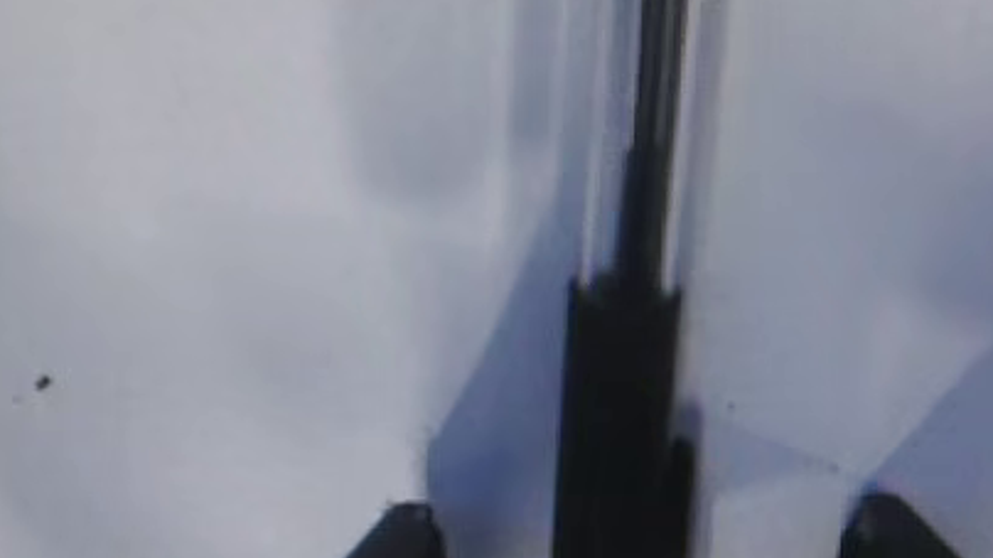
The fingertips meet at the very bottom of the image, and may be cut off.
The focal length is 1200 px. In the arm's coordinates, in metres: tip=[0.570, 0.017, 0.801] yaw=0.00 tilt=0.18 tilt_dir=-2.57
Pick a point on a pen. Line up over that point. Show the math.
Pen: at (618, 512)
Spot straight below the gripper: (634, 537)
Error right in the image ≈ 0.000 m
Error up in the image ≈ 0.009 m
Image right, in the arm's axes = (cos(yaw), sin(yaw)) = (cos(0.00), sin(0.00)) = (1.000, 0.000)
Image up, in the arm's axes = (-sin(yaw), cos(yaw)) = (0.000, 1.000)
Move = error right * image right + error up * image up = 0.000 * (1.000, 0.000) + 0.009 * (0.000, 1.000) = (0.000, 0.009) m
New position = tip + move = (0.570, 0.017) + (0.000, 0.009) = (0.570, 0.026) m
Length of the move = sqrt(0.000^2 + 0.009^2) = 0.009 m
Lined up already (within 0.02 m)? 0.009 < 0.02, so yes
